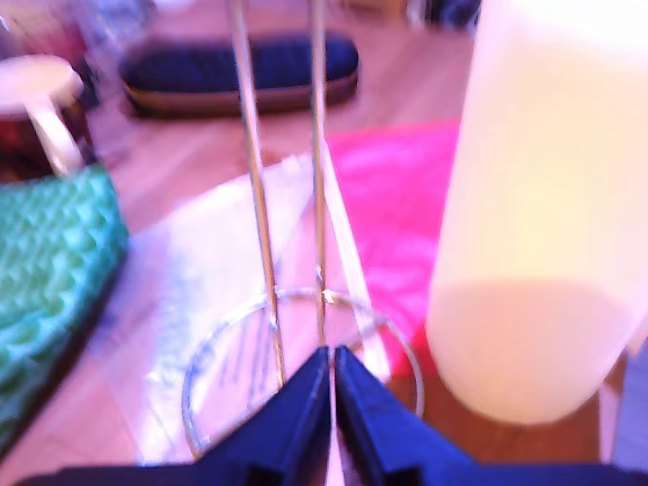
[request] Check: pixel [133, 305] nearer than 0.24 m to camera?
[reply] nope
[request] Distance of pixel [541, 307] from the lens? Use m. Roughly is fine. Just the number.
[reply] 0.22
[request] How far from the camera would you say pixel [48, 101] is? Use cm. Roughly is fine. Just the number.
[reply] 40
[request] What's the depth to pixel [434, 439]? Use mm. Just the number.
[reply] 86
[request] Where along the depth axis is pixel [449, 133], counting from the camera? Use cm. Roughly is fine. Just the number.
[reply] 49
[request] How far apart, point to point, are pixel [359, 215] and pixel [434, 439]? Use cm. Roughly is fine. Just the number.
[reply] 33
